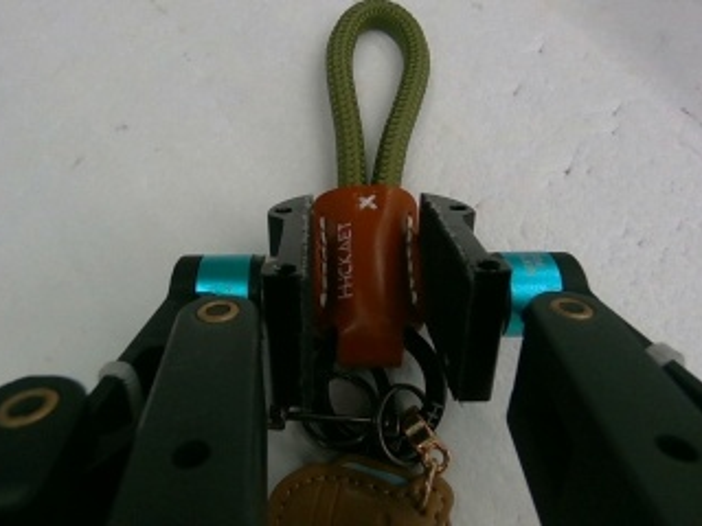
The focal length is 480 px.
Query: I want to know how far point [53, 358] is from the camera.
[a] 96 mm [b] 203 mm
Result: a
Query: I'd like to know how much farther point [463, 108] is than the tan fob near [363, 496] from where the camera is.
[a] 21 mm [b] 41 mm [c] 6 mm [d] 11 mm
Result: b
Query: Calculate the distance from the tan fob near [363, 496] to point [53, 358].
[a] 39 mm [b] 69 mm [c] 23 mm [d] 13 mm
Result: b
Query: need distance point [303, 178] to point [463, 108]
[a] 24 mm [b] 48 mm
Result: b
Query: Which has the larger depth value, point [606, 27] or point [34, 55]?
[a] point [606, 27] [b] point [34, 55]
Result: a
